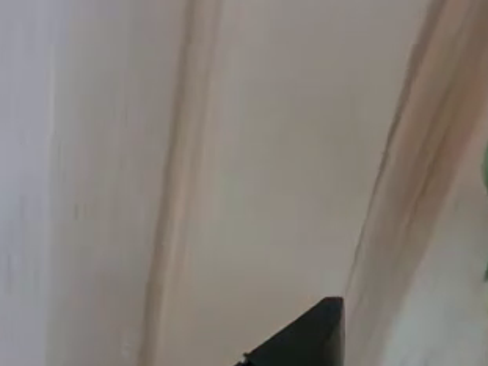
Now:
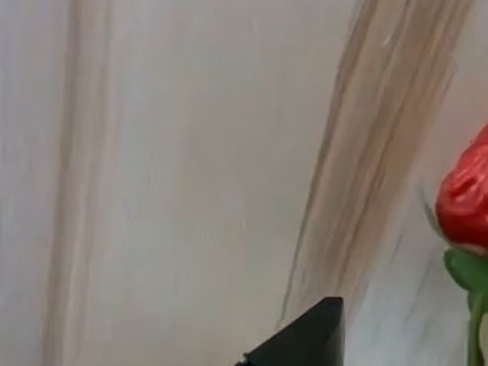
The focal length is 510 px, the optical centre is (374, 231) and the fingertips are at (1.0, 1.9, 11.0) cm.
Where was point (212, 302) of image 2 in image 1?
[293, 252]
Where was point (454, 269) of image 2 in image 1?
out of view
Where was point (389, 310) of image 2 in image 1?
[450, 256]
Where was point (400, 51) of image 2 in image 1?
[466, 39]
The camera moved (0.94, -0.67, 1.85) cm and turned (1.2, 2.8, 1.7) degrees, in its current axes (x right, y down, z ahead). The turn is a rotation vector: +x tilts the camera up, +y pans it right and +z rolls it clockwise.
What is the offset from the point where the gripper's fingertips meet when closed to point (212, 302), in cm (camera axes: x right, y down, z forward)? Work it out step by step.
Same point in image 1: (293, 252)
Lens distortion: small
With the camera's turn undone = (293, 252) rotated by (-1.2, -2.8, -1.7) degrees = (268, 266)
Parallax in x = 268 − 212 = 56 px
Pixels from centre = 268 − 374 = -106 px
Depth = (focal length × move right − pixels from centre × move ahead) ÷ parallax = (510 × 0.94 − (-106) × 1.85) ÷ 56 = (479.4 − (-196.1)) ÷ 56 = 675.5 ÷ 56 = 12.1 cm
Right of the camera = (x − centre x) × depth ÷ focal length = (212 − 374) × 12.1 ÷ 510 = -3.8 cm
Down from the camera = (y − centre y) × depth ÷ focal length = (302 − 231) × 12.1 ÷ 510 = 1.7 cm
From the fingertips = (right, down, depth) − fingertips = (-3.8, 1.7, 12.1) − (1.0, 1.9, 11.0) = (-4.8, -0.2, 1.1) cm
Would the fingertips close on that exact spot? maybe
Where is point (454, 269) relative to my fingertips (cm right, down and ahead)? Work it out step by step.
Same point in image 1: out of view, so can't triangulate
Depth ≈ 9.3 cm
Right of the camera = (x − centre x) × depth ÷ focal length = (454 − 374) × 9.3 ÷ 510 = 1.5 cm
Down from the camera = (y − centre y) × depth ÷ focal length = (269 − 231) × 9.3 ÷ 510 = 0.7 cm
From the fingertips = (right, down, depth) − fingertips = (1.5, 0.7, 9.3) − (1.0, 1.9, 11.0) = (0.5, -1.2, -1.7) cm
Would the fingertips close on that exact spot? maybe
